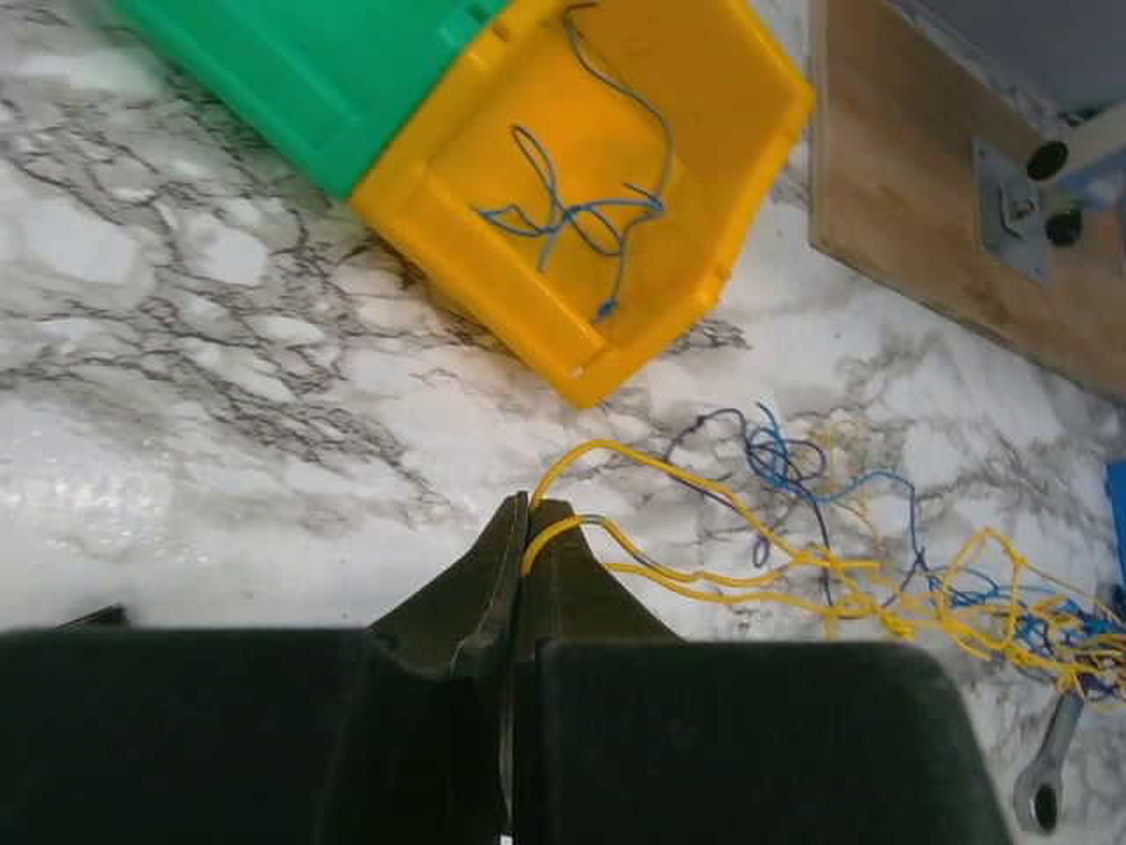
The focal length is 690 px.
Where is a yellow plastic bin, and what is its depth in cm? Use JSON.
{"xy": [701, 60], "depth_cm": 31.7}
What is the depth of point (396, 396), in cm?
26.7
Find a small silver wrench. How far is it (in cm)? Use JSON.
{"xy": [1038, 791], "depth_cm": 44.6}
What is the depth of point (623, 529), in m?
0.31
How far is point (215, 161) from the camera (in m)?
0.25
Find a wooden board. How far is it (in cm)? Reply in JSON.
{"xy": [901, 113], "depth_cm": 48.4}
